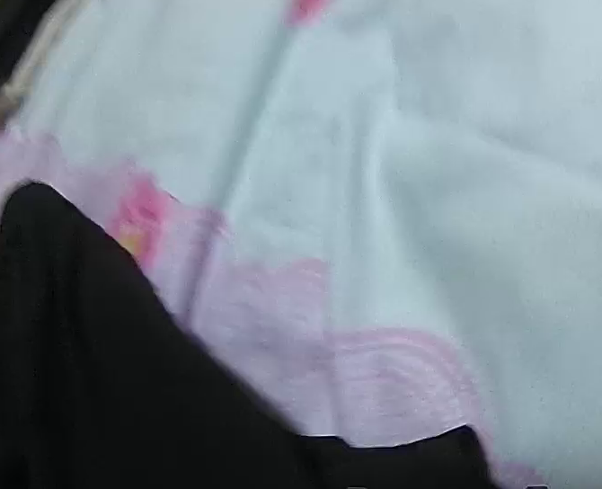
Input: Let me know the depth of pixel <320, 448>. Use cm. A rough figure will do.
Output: About 16 cm
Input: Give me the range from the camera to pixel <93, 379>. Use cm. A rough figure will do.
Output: About 22 cm
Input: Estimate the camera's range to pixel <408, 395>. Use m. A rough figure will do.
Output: About 0.16 m
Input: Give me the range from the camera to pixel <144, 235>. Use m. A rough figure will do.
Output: About 0.28 m
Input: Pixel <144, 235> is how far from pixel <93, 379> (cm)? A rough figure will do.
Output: About 8 cm
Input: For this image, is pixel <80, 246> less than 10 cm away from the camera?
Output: No
